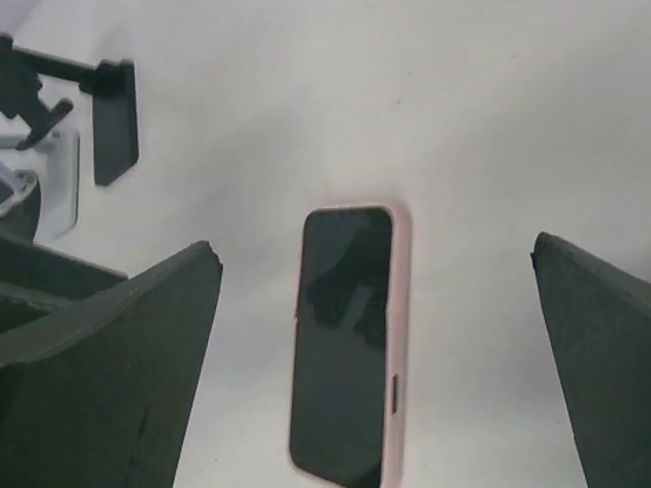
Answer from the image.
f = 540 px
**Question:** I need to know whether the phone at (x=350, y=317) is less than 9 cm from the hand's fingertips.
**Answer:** no

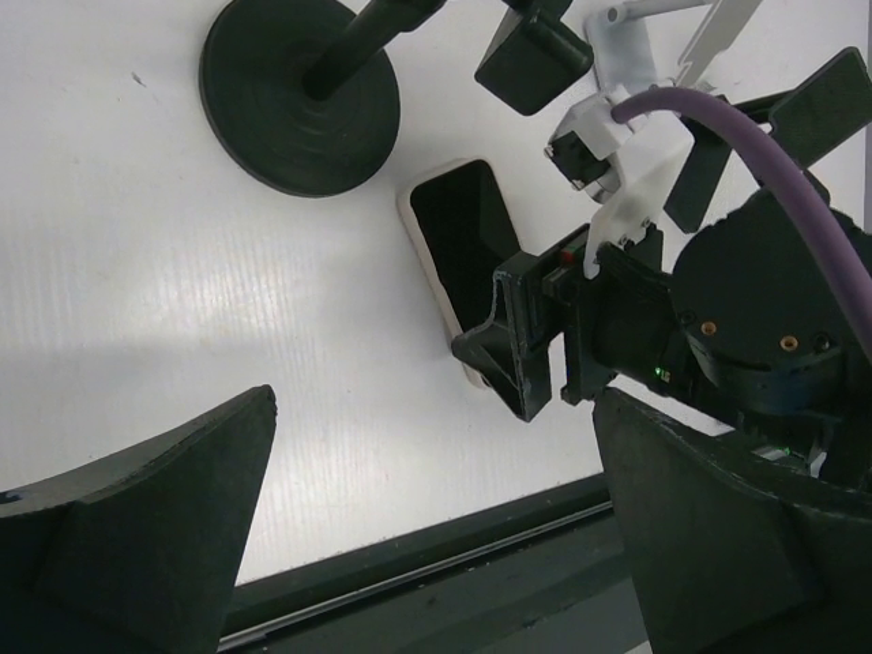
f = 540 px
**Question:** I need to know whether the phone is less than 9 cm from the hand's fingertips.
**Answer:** no

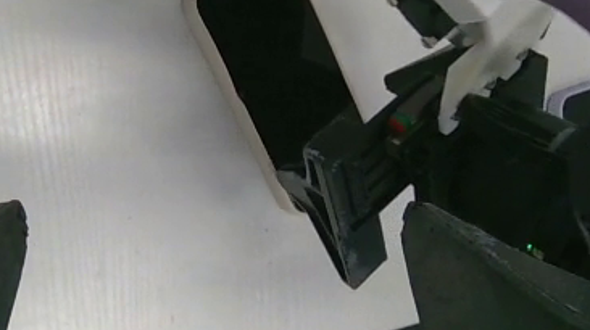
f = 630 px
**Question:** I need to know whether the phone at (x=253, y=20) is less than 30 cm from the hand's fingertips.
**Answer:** yes

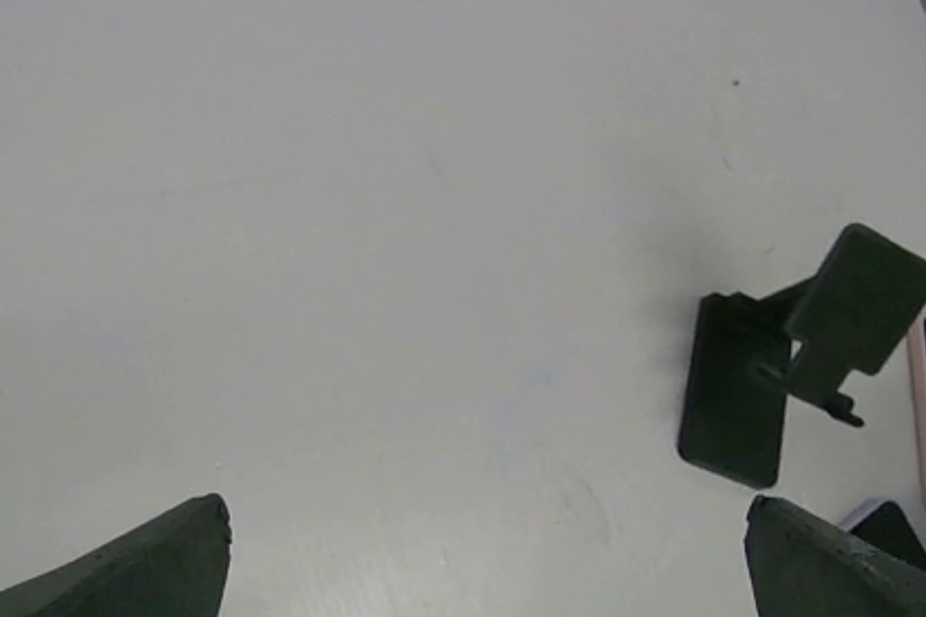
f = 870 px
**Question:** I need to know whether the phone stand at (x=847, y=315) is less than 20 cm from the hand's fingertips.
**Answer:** no

